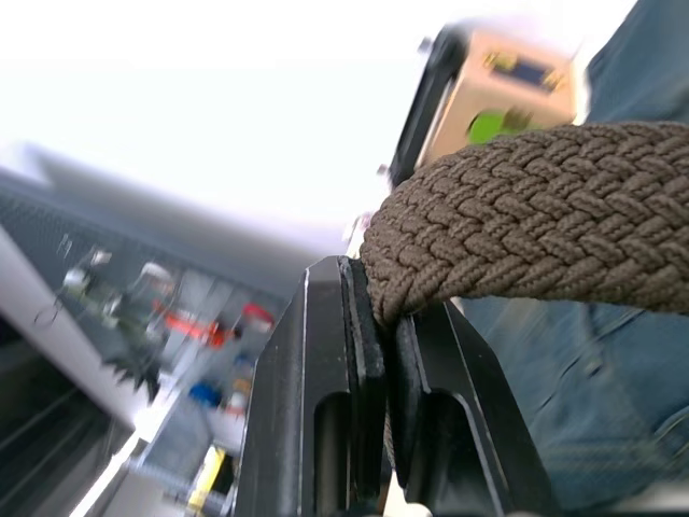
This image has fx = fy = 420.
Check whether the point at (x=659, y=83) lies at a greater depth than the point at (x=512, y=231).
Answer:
Yep.
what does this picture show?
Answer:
it's a close-up of a black gripper pinching a brown braided strap, with denim and a blurry cluttered area in the background.
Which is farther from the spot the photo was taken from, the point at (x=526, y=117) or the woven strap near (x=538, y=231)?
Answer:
The point at (x=526, y=117).
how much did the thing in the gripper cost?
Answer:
i can't tell its price from a photo.
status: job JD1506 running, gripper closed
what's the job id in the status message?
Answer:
the job id is JD1506.
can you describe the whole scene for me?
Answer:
a black two-fingered gripper is holding a brown braided strap that curves off to the right. behind it there's a plain white surface, some blue denim and a tan boxy object with a green spot. on the left, out of focus, is a grey area with a jumble of colourful items.
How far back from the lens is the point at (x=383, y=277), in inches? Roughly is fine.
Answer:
3 in.
